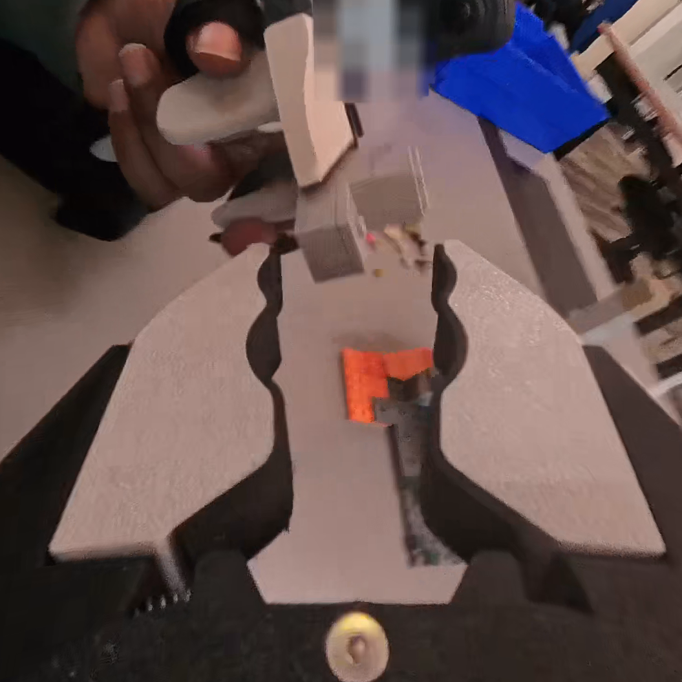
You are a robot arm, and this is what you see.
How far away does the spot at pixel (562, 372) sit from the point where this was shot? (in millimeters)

87 mm

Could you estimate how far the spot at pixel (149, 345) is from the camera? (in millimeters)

94 mm

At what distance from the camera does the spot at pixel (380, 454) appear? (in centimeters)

32.6 cm

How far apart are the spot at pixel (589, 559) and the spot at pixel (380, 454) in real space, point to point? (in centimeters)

26.6 cm

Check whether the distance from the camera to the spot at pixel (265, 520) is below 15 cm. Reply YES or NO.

YES

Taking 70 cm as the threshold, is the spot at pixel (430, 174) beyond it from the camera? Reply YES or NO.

NO

